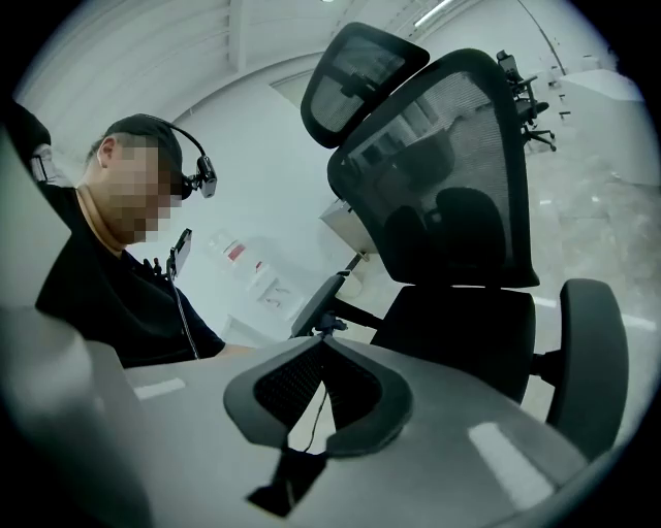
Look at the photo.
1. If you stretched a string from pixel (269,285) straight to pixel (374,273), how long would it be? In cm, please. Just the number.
103.9
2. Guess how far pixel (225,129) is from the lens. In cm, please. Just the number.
124.1
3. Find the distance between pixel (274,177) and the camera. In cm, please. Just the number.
150.4
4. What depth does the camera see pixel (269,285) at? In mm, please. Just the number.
1170
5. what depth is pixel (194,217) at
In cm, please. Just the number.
125.0
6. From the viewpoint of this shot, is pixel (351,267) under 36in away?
no
